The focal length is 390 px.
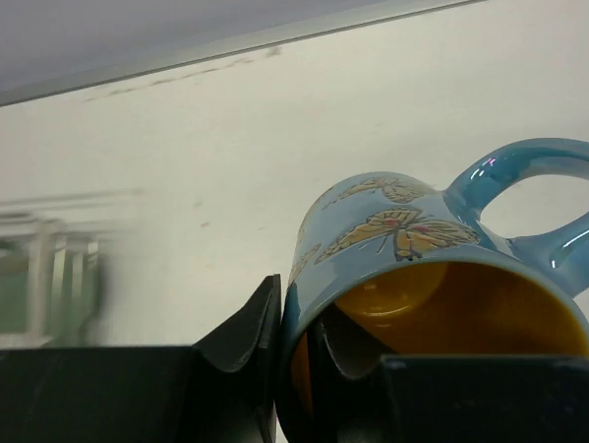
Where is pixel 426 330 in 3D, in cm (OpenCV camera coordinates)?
(5.9, 4.9, 17.2)

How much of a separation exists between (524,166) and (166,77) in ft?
1.57

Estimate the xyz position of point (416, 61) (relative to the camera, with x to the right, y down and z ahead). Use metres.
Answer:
(0.126, -0.165, 0.400)

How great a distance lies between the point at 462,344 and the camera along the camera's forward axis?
158 millimetres

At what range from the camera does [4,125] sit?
606 millimetres

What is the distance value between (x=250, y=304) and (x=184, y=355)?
0.252 feet

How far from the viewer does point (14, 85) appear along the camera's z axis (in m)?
0.62

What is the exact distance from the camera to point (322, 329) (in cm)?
9.0

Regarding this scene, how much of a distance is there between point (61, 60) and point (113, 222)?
273 millimetres

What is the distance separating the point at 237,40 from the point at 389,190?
406mm

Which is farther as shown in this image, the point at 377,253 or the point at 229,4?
the point at 229,4

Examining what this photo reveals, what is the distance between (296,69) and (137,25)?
22.2 cm

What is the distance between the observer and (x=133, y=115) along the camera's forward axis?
0.52 metres

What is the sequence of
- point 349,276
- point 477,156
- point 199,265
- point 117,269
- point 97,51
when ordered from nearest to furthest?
point 349,276 → point 477,156 → point 199,265 → point 117,269 → point 97,51

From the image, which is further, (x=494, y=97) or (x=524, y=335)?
(x=494, y=97)

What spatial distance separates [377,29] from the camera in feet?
1.38

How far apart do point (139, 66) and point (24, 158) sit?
0.756ft

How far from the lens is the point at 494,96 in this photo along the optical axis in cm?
36.9

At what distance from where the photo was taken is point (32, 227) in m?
0.54

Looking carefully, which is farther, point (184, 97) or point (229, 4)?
point (184, 97)

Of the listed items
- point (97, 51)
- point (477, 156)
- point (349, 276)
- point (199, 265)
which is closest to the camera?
point (349, 276)

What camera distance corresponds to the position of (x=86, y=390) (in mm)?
32

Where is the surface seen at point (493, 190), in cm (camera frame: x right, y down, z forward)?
(7.4, -1.2, 14.4)
